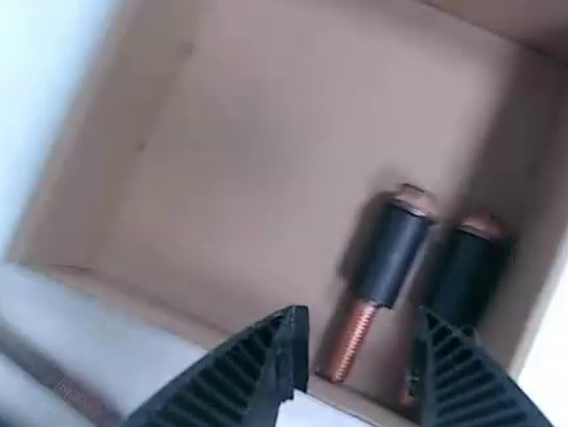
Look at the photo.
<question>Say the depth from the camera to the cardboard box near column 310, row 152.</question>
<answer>Approximately 222 millimetres</answer>
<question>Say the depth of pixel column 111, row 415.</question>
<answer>Approximately 217 millimetres</answer>
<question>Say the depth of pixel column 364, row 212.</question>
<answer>Approximately 217 millimetres</answer>
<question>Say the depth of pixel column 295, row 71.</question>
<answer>Approximately 226 millimetres</answer>
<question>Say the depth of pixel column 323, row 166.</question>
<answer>Approximately 221 millimetres</answer>
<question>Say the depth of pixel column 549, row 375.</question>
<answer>Approximately 207 millimetres</answer>
